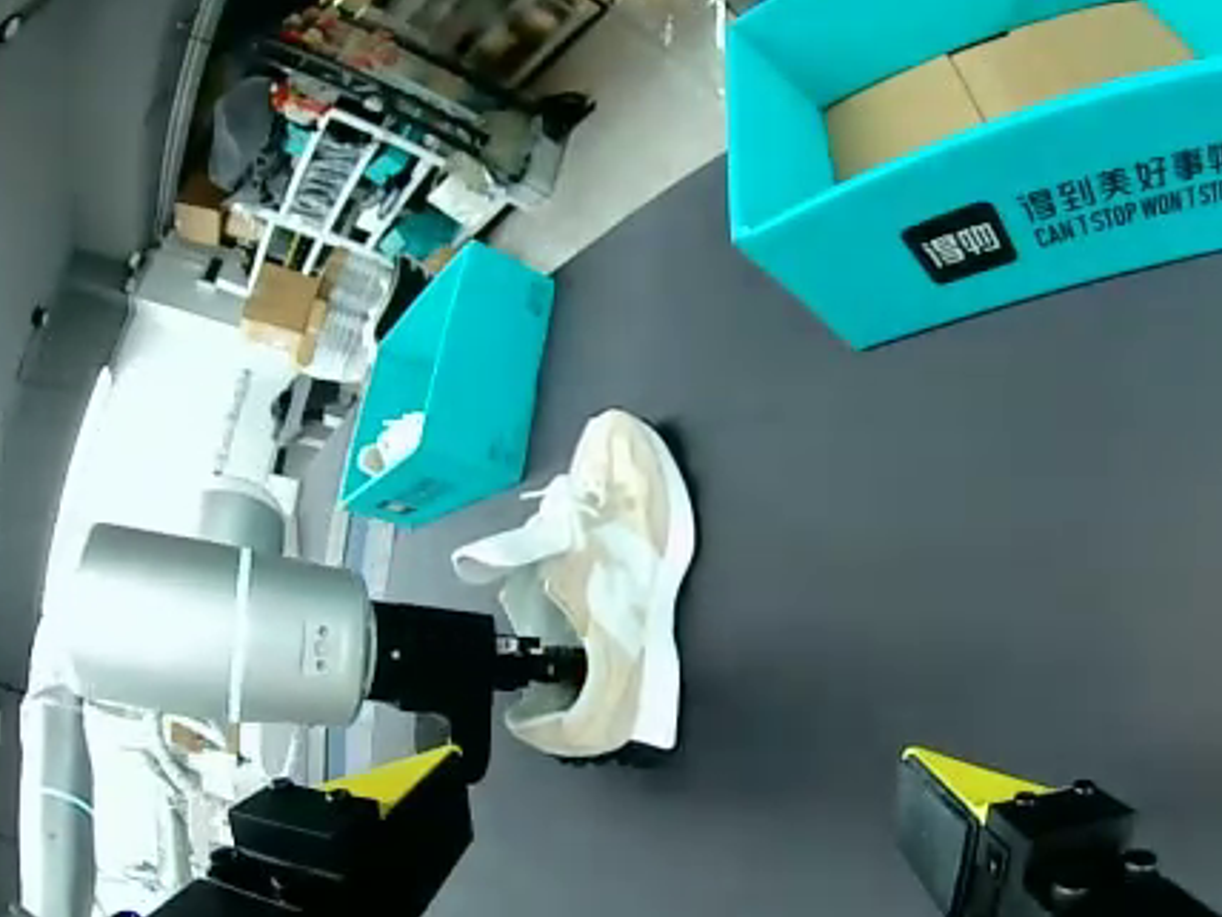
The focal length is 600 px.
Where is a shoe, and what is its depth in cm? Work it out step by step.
Location: (592, 572)
Opposite edges: (555, 481), (641, 741)
Size in pixels = sqrt((641 - 555)^2 + (741 - 481)^2) = 274 px
True size ≈ 21.0 cm
Depth = focal length * true size / size in pixels = 600 * 21.0 / 274 = 46.0 cm
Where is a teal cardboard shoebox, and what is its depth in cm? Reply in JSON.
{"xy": [977, 95], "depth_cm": 34.6}
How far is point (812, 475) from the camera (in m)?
0.408
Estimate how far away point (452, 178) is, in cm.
282.8
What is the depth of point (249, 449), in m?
3.848
